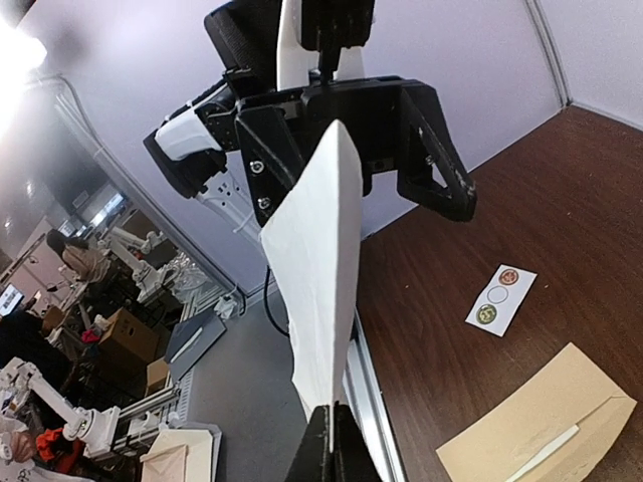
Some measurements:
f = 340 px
Query: I'd like the distance from the camera to point (78, 137). Reply in plain English.
Result: Depth: 58 cm.
Query: I'd like the distance from the camera to point (128, 385). Reply in plain English.
Result: Depth: 256 cm.
Query: I'd like the distance from the camera to point (35, 250). Reply in plain English.
Result: Depth: 293 cm.
Query: I'd like the distance from the camera to point (50, 338). Reply in plain English.
Result: Depth: 219 cm.
Query: I'd like the distance from the camera to point (250, 333). Reply in plain English.
Result: Depth: 76 cm.
Query: I'd like the distance from the camera to point (64, 165). Reply in plain English.
Result: Depth: 66 cm.
Query: the depth at point (127, 397)? Reply in plain English.
Result: 240 cm from the camera.
